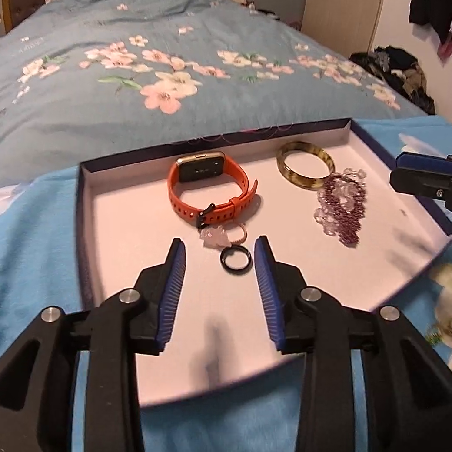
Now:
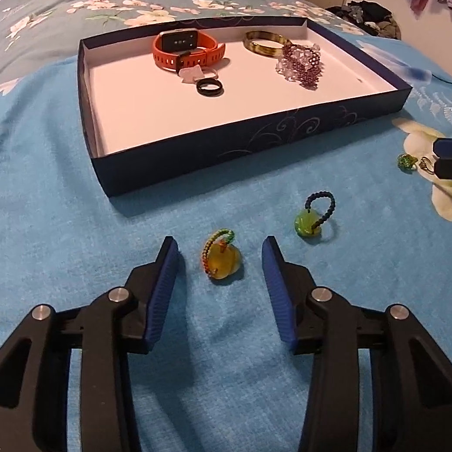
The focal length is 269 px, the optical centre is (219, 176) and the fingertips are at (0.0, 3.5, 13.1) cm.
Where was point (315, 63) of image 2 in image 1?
[359, 202]
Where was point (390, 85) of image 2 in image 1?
[436, 227]
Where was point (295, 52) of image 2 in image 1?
[338, 187]
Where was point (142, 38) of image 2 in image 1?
[156, 160]
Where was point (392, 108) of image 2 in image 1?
[432, 260]
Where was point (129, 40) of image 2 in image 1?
[141, 162]
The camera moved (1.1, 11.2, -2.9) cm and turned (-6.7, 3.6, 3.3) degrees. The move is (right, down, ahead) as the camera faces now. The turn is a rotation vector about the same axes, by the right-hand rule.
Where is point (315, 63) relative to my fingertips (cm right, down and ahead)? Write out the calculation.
Same point in image 1: (359, 202)
Lens distortion: too large to triangulate
Estimated depth: about 26.4 cm
Right of the camera: about 10.7 cm
Down from the camera: about -12.5 cm
From the fingertips = (right, down, depth) - fingertips = (10.7, -12.5, 26.4) - (0.0, 3.5, 13.1) = (10.7, -16.0, 13.3) cm
Would the fingertips close on that exact spot? no
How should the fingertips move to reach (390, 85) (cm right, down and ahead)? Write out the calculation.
Same point in image 1: (436, 227)
Lens distortion: too large to triangulate
Estimated depth: about 24.1 cm
Right of the camera: about 19.1 cm
Down from the camera: about -10.2 cm
From the fingertips = (right, down, depth) - fingertips = (19.1, -10.2, 24.1) - (0.0, 3.5, 13.1) = (19.1, -13.7, 11.0) cm
Would the fingertips close on that exact spot? no
